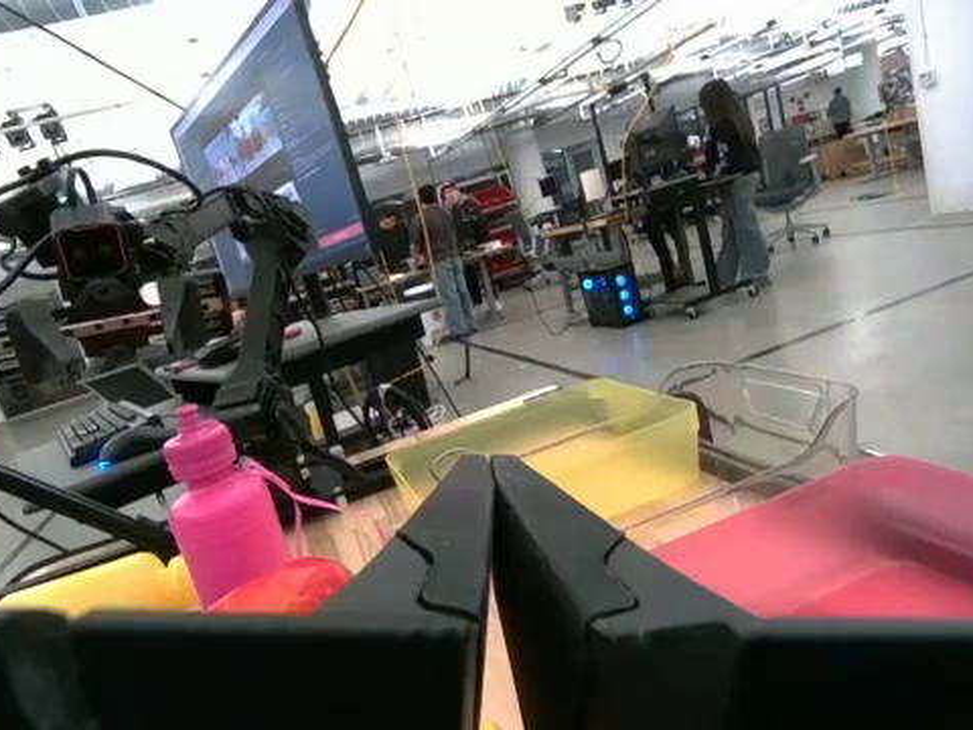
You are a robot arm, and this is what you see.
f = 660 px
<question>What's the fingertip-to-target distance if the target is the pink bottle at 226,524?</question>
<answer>approx 35.8 centimetres</answer>
